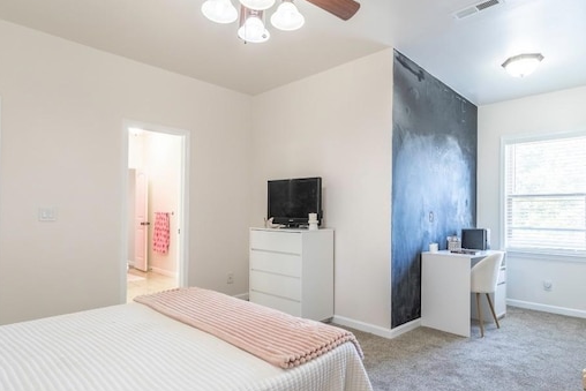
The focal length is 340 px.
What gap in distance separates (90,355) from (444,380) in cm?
217

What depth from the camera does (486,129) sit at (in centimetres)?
454

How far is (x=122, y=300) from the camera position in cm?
338

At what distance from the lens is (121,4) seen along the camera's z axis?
262 cm

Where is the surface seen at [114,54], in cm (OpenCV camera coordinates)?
(-172, -136, 344)

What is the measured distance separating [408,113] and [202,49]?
2.07 metres

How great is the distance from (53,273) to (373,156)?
10.00 feet

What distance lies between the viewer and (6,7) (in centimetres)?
271

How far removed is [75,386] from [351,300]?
2688 mm

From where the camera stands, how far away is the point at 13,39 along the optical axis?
2.94 m

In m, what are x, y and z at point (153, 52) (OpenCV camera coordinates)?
(-1.32, -1.36, 3.38)

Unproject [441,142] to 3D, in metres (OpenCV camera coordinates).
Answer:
(1.72, -0.61, 3.87)

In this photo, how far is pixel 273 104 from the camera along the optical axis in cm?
433

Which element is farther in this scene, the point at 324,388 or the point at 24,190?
the point at 24,190

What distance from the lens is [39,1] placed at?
103 inches

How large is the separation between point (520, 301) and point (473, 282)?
4.95 feet

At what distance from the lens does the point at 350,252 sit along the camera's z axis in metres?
3.45

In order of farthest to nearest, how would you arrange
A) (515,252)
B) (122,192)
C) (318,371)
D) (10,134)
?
(515,252) → (122,192) → (10,134) → (318,371)

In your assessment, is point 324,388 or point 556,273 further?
point 556,273

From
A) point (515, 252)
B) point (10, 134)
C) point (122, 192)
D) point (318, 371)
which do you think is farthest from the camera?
point (515, 252)

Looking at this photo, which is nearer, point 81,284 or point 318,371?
point 318,371

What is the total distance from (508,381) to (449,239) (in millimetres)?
1693

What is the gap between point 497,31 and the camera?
2.79 m
